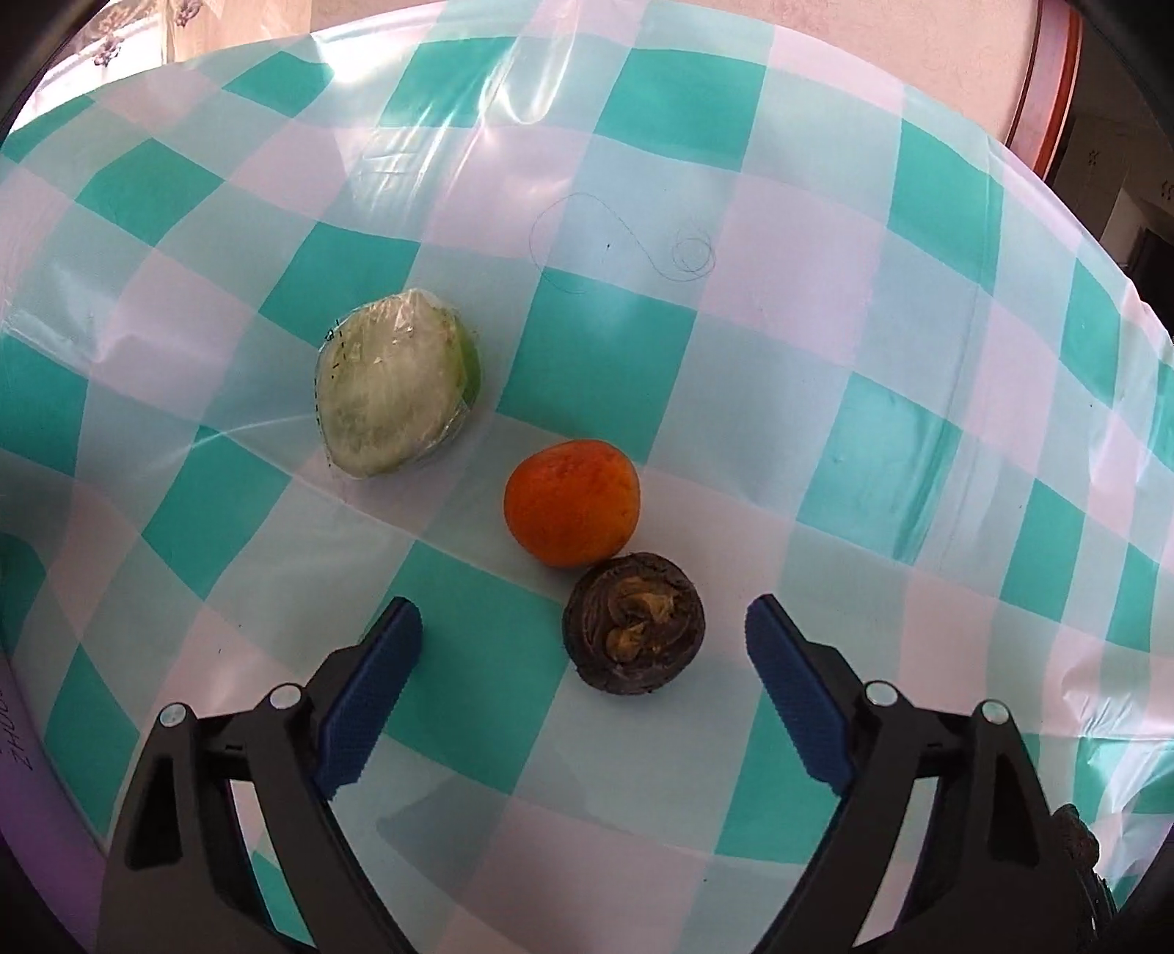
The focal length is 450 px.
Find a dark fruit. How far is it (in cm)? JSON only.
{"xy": [633, 617], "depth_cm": 10.6}
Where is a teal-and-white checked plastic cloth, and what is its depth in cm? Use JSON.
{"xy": [886, 395], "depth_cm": 13.1}
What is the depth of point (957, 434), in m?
0.127
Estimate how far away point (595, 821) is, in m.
0.092
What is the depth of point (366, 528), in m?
0.133
